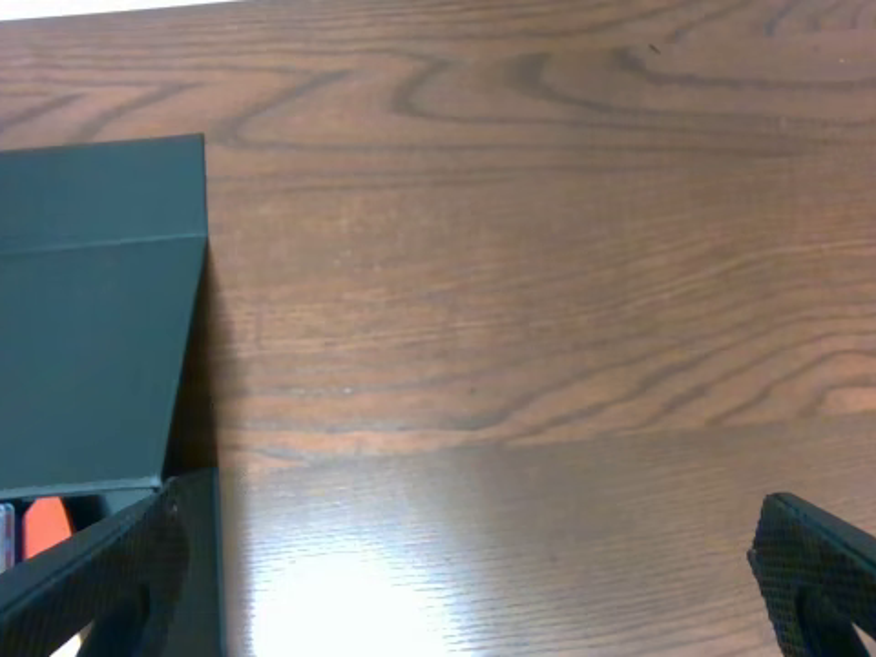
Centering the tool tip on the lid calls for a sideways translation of 282 mm to the left.
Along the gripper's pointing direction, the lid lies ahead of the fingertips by 272 mm.
